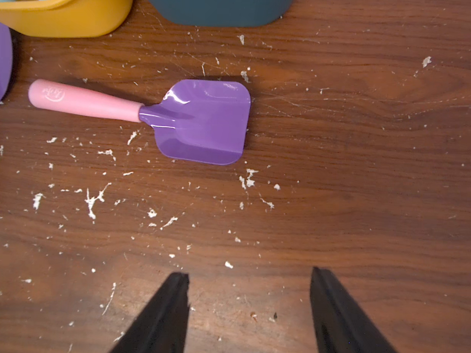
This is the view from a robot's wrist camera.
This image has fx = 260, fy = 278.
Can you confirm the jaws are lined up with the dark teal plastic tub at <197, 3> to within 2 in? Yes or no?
no
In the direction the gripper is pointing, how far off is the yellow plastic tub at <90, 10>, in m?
About 0.188 m along the axis.
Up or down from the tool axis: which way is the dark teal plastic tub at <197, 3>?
Move the gripper up.
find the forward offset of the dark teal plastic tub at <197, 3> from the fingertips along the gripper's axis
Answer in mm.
It's 170 mm.
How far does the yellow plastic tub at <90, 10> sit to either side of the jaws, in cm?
Roughly 13.6 cm to the left.
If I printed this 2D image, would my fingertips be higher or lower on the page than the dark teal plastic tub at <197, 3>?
The fingertips are lower in the 2D image.
